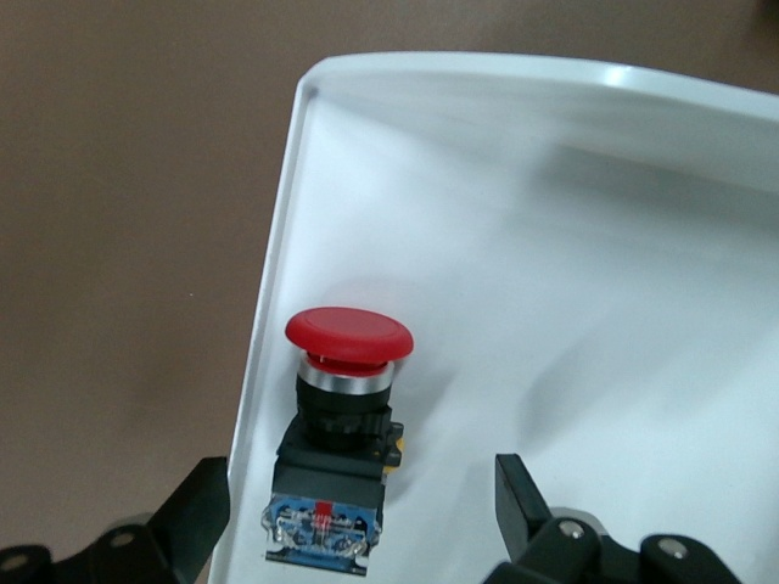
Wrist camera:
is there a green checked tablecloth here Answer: No
